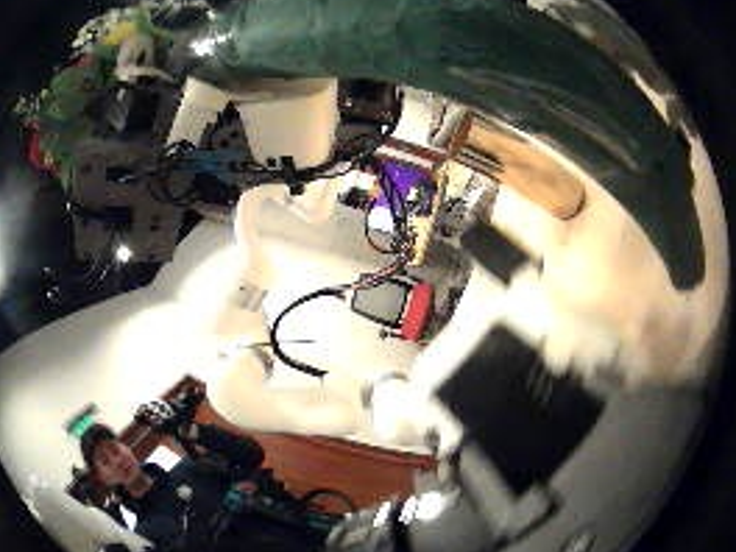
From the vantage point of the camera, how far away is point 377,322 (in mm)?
1888

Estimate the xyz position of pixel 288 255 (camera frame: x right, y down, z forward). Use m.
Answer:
(-0.943, -0.257, 2.412)

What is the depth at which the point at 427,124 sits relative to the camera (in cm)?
315.4

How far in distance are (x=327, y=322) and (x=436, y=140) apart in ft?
9.276

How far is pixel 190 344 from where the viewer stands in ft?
5.122

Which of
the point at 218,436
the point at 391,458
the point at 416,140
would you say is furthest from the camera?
the point at 416,140

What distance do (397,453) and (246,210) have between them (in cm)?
184.8

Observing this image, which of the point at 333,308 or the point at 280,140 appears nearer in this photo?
the point at 280,140

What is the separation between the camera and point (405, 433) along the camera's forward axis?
0.292 metres

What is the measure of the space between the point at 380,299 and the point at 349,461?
4.485 ft

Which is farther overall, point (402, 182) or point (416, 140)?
point (416, 140)

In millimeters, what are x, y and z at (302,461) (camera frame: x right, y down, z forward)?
(-436, 1325, 1137)

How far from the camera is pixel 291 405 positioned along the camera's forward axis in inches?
11.89

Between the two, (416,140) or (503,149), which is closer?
(503,149)

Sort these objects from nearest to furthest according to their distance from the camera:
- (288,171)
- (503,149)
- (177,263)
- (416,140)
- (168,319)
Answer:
1. (288,171)
2. (503,149)
3. (168,319)
4. (177,263)
5. (416,140)

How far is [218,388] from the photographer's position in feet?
0.867

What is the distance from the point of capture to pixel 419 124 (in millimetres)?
3164

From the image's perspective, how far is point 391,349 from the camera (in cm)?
209.1

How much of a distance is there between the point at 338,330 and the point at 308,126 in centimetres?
211.5

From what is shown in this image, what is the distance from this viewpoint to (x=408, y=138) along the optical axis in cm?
329.6

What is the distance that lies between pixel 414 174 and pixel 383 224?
55.4cm

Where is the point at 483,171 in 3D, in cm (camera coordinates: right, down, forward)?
(20.9, -18.6, 33.3)

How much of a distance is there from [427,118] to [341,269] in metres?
3.044
